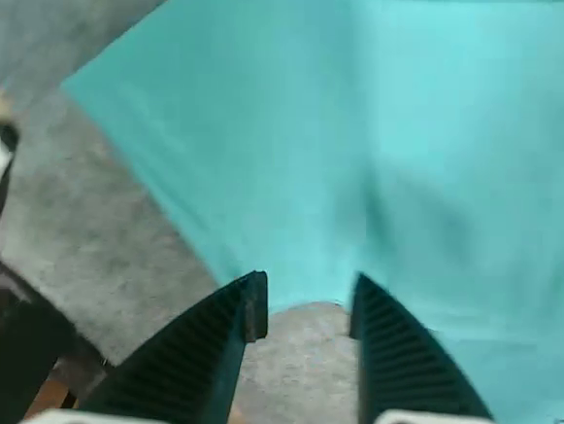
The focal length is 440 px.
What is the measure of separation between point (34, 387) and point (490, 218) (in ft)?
0.703

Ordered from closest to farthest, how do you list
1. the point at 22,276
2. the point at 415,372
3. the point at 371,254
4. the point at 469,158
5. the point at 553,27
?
1. the point at 415,372
2. the point at 553,27
3. the point at 469,158
4. the point at 371,254
5. the point at 22,276

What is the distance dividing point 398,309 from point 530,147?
78 millimetres

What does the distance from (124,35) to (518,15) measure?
0.382ft

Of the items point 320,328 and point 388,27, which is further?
point 320,328

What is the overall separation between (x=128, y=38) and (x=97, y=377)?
0.642ft

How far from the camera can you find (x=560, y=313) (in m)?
0.189

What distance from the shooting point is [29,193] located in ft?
0.578

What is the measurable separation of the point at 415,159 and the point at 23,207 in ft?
0.507

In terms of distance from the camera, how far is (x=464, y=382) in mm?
85

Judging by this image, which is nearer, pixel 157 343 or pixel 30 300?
pixel 157 343

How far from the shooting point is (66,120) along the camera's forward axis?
15.7 centimetres

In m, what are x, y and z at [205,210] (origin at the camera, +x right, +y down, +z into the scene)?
(-0.030, -0.001, 0.175)

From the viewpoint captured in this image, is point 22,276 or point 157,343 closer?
point 157,343

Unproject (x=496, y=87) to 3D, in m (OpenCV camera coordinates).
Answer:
(0.066, -0.039, 0.134)

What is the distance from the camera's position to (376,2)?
124mm

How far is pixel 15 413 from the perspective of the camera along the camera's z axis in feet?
0.636

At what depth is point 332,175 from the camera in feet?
0.523

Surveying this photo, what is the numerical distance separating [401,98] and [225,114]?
58mm

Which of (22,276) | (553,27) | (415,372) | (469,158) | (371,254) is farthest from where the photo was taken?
(22,276)

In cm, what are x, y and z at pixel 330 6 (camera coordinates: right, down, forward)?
(1.4, -5.9, 12.6)

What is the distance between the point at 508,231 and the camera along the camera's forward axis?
16.6cm

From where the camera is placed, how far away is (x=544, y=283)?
0.180m
